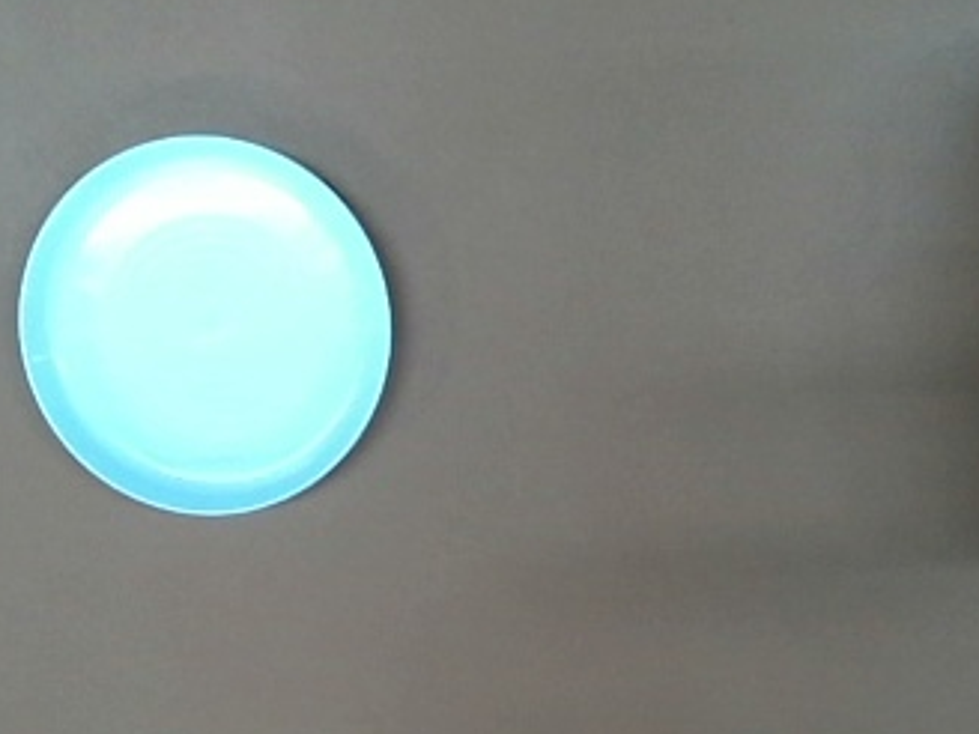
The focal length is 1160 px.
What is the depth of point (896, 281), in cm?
56.1
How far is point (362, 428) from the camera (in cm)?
57.4
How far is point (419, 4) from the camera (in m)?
0.545
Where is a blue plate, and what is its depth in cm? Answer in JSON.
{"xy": [201, 296], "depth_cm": 57.3}
